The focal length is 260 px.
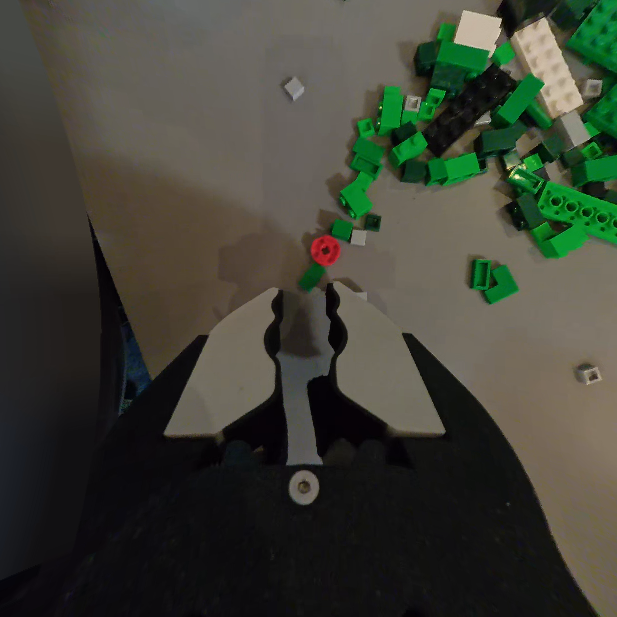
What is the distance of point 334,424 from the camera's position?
0.146m

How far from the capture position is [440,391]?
73 millimetres

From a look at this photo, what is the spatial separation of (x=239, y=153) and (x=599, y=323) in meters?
0.217

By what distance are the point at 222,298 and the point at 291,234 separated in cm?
5.4

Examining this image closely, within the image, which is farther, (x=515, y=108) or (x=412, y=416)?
(x=515, y=108)

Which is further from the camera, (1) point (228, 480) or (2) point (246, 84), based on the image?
(2) point (246, 84)

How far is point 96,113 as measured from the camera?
0.150 metres

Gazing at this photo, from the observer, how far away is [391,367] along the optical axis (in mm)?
81

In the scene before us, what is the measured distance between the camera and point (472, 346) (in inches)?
5.63

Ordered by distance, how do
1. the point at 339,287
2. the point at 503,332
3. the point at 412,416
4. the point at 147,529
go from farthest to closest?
the point at 503,332 > the point at 339,287 > the point at 412,416 > the point at 147,529

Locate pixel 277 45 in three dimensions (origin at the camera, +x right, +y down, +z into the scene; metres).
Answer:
(-0.017, -0.145, 0.143)

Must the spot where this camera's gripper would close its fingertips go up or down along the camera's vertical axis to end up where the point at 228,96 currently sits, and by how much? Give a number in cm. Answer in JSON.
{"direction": "up", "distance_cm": 10.9}

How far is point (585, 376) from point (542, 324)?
3.3 centimetres

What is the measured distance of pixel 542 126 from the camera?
0.434ft

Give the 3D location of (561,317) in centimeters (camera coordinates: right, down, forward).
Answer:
(13.6, 0.5, 13.9)

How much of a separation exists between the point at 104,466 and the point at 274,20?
21.3 centimetres

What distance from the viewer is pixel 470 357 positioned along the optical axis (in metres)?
0.143

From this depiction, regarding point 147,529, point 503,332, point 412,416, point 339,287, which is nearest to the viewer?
point 147,529

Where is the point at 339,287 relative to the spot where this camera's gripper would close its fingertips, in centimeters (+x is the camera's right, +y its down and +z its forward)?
(1.6, 0.0, -2.2)

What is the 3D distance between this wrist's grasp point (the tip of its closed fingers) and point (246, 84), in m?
0.120

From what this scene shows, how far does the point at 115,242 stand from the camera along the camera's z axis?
152 mm

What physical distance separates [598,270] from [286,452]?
0.197 meters

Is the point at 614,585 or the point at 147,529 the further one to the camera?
the point at 614,585

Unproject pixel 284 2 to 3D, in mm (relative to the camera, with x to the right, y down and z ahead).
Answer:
(-13, -168, 142)

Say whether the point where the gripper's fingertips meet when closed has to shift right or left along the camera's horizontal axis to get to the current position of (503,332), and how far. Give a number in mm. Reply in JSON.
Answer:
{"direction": "right", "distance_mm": 108}

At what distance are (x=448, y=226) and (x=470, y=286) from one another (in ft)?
0.114

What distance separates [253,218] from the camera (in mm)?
147
